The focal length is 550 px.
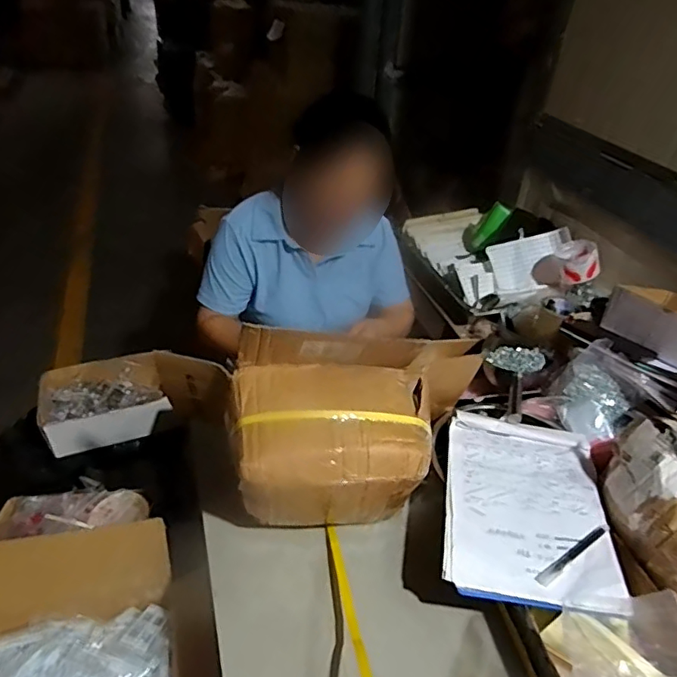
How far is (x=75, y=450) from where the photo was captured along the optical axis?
1.169 m

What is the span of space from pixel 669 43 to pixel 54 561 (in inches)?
57.41

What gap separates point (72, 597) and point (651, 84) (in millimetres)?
1451

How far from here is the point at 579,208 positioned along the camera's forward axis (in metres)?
1.395

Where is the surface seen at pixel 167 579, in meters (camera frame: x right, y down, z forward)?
(-0.272, 0.387, 0.844)

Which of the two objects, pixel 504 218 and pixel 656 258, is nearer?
pixel 656 258

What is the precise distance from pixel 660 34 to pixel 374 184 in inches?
25.66

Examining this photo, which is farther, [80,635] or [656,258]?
[656,258]

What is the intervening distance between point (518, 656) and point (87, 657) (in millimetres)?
608

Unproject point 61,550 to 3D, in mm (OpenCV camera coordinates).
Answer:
(-424, 327, 817)

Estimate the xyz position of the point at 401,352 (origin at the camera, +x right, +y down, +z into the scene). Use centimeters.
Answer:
(8.5, 2.2, 74.5)

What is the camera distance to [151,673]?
0.751m

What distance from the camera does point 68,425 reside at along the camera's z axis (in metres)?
1.149

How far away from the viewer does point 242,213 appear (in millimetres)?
1188

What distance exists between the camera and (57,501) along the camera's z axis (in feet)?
3.420

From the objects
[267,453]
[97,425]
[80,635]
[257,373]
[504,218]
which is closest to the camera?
[267,453]

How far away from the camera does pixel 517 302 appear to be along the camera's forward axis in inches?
52.56

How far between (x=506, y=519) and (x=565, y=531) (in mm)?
76

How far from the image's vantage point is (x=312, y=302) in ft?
4.146

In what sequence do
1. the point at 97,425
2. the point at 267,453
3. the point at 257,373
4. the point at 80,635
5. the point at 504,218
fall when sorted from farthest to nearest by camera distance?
the point at 504,218, the point at 97,425, the point at 80,635, the point at 257,373, the point at 267,453

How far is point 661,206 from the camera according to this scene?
1196mm

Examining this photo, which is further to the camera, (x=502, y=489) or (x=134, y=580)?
(x=134, y=580)

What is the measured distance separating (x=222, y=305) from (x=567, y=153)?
964 millimetres
